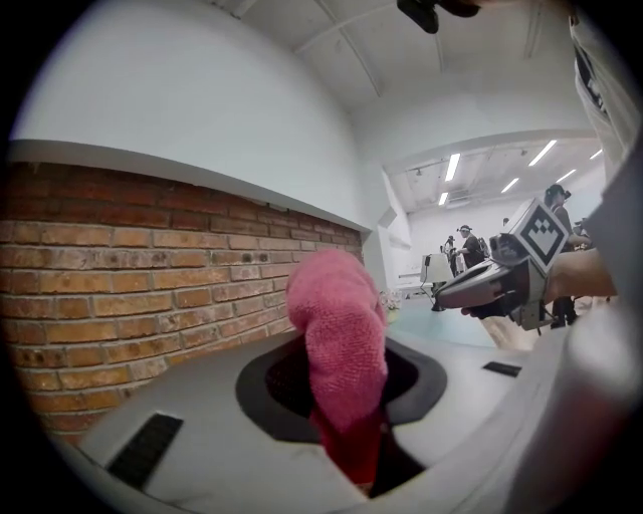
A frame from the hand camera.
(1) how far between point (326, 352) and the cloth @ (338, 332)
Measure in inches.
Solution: roughly 0.5 in
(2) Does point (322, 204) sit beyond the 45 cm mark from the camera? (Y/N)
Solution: Y
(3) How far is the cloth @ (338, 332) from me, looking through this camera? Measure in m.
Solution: roughly 0.063 m
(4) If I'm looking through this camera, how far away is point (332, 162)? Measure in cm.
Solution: roughly 92.6 cm
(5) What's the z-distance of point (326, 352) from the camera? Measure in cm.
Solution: roughly 6.4 cm
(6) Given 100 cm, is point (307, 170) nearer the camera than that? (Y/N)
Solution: Y
